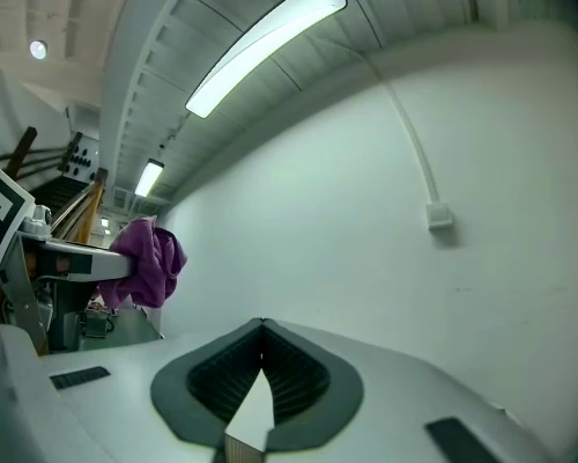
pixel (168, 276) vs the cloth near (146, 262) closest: The cloth near (146, 262)
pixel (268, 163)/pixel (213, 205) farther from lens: Pixel (213, 205)
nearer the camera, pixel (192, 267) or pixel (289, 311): Pixel (289, 311)
